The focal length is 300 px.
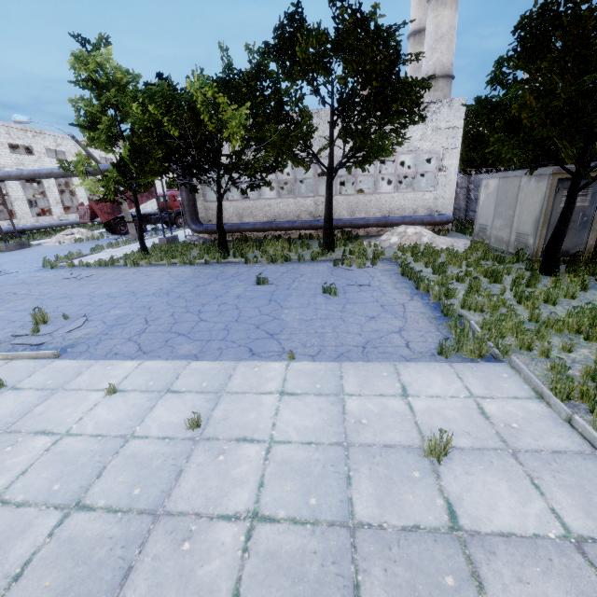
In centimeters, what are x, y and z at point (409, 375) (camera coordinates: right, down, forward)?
(194, 135, 523)

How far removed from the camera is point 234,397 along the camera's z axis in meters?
4.88

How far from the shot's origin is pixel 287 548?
109 inches

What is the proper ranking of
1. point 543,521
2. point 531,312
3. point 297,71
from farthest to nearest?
1. point 297,71
2. point 531,312
3. point 543,521

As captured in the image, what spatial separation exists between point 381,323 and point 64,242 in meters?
27.3

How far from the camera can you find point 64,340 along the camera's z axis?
23.8 ft

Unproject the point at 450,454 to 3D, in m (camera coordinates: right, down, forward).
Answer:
(1.86, 1.91, 3.65)

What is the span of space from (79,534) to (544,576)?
14.0 ft

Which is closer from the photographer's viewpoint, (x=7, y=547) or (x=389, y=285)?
(x=7, y=547)

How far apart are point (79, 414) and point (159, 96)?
11.5 meters

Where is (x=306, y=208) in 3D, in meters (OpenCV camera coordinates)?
(0.56, -6.33, 20.98)

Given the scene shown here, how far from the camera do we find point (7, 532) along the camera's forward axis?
304 centimetres

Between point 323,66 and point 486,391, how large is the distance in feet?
40.2

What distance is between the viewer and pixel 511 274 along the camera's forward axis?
413 inches

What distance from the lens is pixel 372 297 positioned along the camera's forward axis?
29.8ft

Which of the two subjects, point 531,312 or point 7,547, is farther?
point 531,312

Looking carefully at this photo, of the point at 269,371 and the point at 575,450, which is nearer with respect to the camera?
the point at 575,450

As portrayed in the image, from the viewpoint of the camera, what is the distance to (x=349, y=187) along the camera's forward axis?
30000 mm

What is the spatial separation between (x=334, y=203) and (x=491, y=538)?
787 inches

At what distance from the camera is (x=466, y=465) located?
350 cm

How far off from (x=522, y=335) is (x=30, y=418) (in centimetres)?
855

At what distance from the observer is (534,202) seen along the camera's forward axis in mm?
11898

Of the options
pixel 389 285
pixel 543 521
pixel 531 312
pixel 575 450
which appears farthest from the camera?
pixel 389 285
